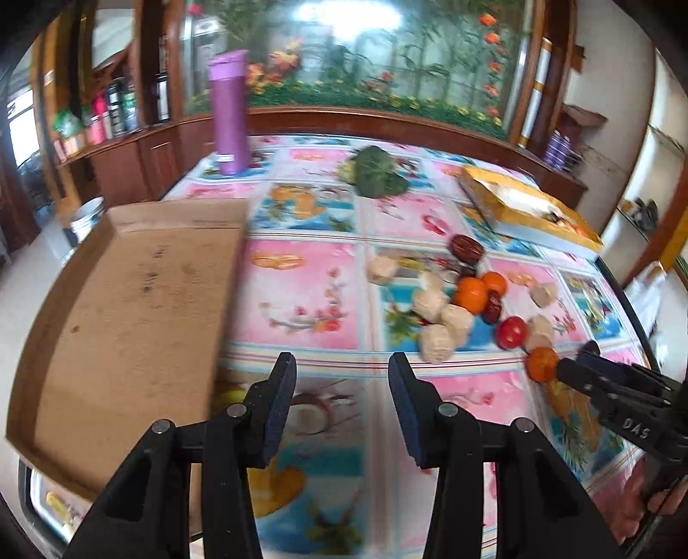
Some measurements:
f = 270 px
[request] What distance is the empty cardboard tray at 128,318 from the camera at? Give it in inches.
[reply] 7.0 in.
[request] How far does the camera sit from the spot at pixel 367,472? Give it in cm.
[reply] 13.5 cm.
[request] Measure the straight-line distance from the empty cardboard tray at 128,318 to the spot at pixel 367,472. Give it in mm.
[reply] 227 mm.
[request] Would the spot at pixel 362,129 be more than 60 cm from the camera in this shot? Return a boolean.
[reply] True
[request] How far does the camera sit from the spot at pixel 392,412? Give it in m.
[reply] 0.165 m.
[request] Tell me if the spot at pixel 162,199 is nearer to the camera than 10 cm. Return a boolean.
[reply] False
